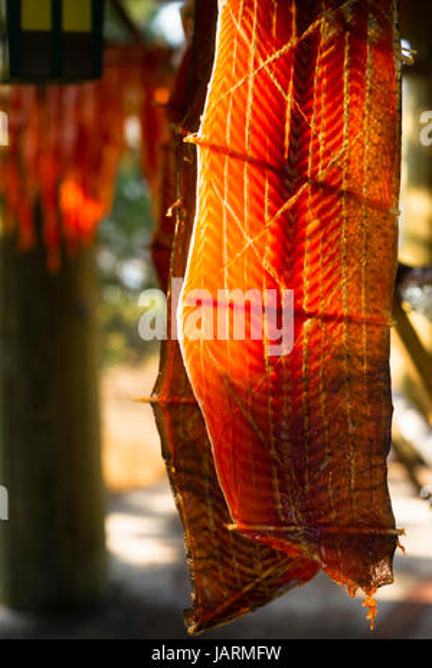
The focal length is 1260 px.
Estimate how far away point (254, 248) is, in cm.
111.2
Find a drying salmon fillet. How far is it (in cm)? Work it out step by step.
Pixel: (187, 438)
Opposite edges: (200, 6), (226, 619)
Size in pixels = √((226 - 200)² + (619 - 6)²) = 614 px
True size ≈ 55.0 cm
Distance from the camera = focal length × true size / size in pixels = 1260 × 55.0 / 614 = 112.9 cm
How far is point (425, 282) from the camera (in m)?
1.20
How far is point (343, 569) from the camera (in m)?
1.11
